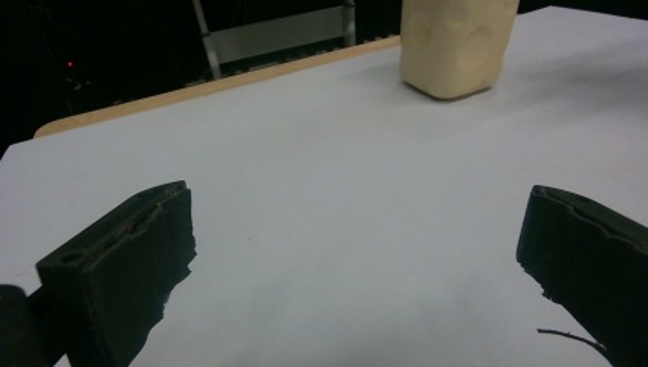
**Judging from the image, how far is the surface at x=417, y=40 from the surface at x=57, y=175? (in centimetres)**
34.8 cm

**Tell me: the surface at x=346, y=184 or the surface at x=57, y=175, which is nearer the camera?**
the surface at x=346, y=184

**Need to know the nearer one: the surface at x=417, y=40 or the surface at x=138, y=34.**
the surface at x=417, y=40

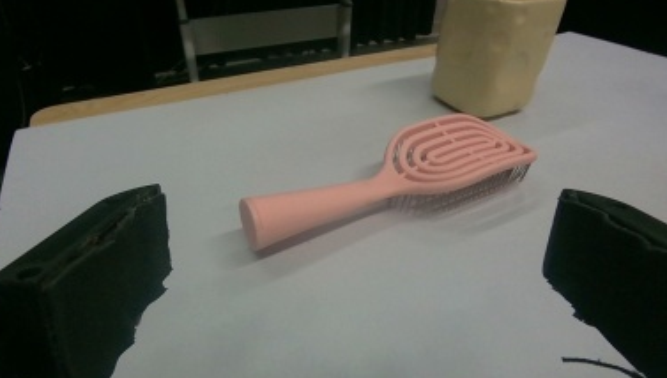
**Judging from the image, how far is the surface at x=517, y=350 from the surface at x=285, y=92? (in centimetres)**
33.5 cm

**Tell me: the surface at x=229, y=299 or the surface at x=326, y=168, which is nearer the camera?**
the surface at x=229, y=299

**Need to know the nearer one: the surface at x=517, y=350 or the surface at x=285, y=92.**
the surface at x=517, y=350

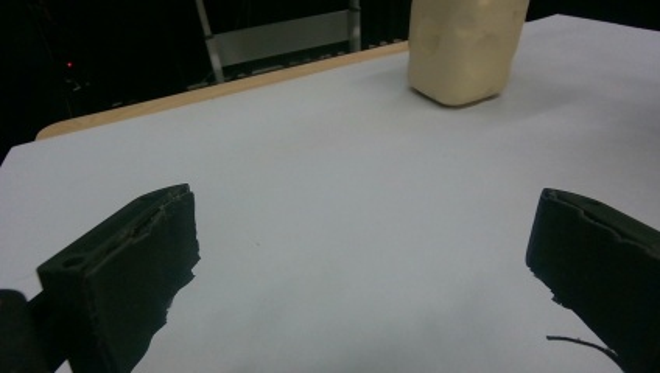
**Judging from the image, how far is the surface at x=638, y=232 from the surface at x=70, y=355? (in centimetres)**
10.8 cm

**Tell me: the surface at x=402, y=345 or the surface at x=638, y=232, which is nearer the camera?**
the surface at x=638, y=232

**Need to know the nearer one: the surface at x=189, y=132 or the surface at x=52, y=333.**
the surface at x=52, y=333

